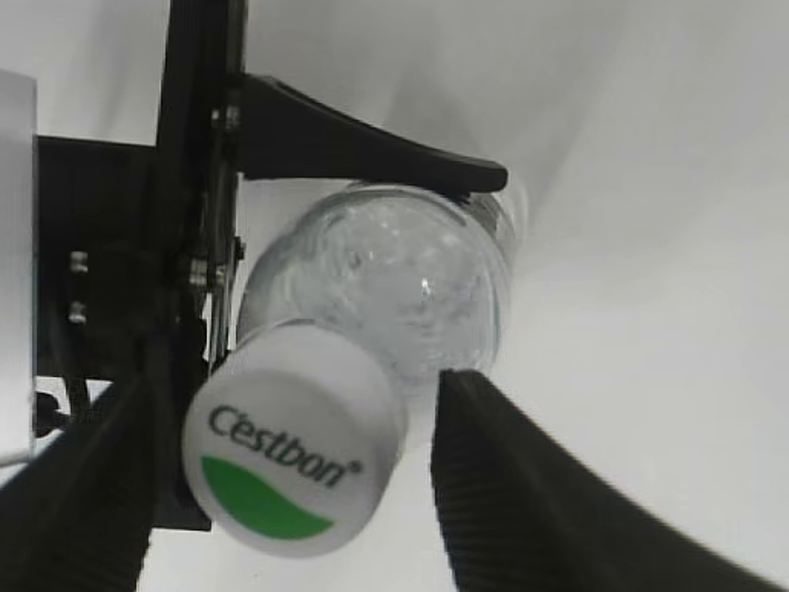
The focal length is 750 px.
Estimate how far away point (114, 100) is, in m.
0.345
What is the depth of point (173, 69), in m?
0.221
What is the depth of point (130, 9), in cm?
33.7
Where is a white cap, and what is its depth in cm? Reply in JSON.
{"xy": [293, 434], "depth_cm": 11.6}
